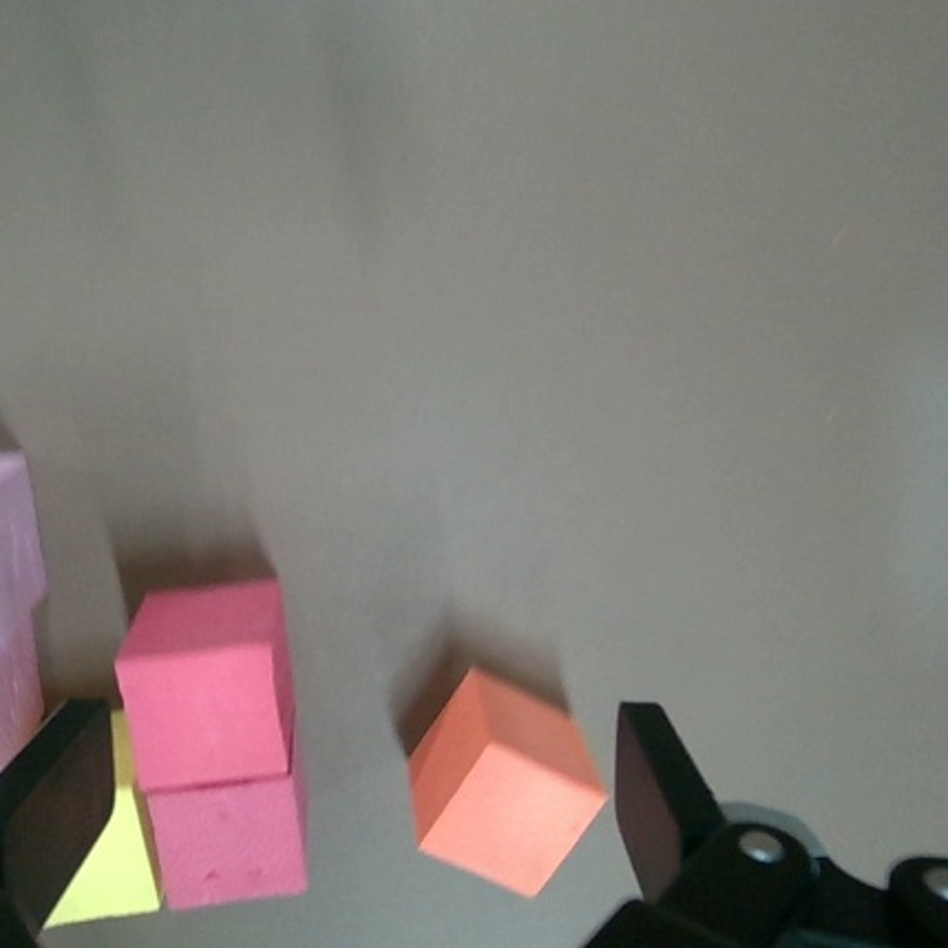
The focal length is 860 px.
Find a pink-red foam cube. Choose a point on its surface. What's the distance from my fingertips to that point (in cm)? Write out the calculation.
Where the fingertips would meet: pixel (364, 750), depth: about 16.4 cm
Pink-red foam cube: pixel (230, 843), depth: about 33.4 cm
Ahead = object depth - fingertip depth = 33.4 - 16.4 = 17.0 cm
Right of the fingertips: about -6.3 cm
Down from the fingertips: about 10.1 cm
Distance = sqrt(ahead^2 + right^2 + down^2) = sqrt(17.0^2 + (-6.3)^2 + 10.1^2) = 20.8 cm
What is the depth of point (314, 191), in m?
0.346
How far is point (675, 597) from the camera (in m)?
0.409
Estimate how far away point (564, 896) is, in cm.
44.9
